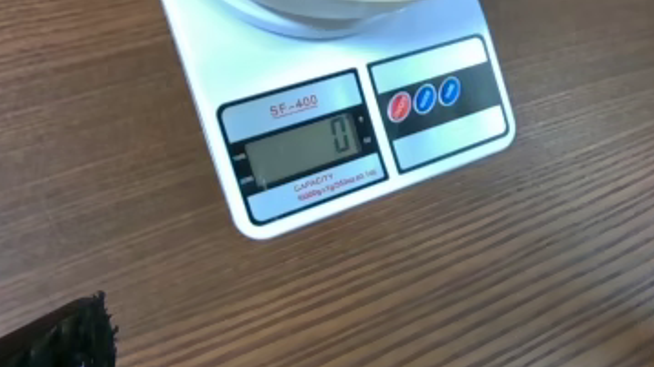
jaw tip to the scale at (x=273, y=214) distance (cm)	18
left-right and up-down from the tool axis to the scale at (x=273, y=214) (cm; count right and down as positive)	(-6, 8)
